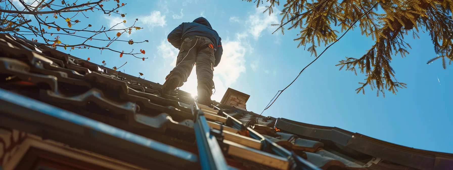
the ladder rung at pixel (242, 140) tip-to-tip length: 30 centimeters
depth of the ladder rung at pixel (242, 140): 210 centimeters
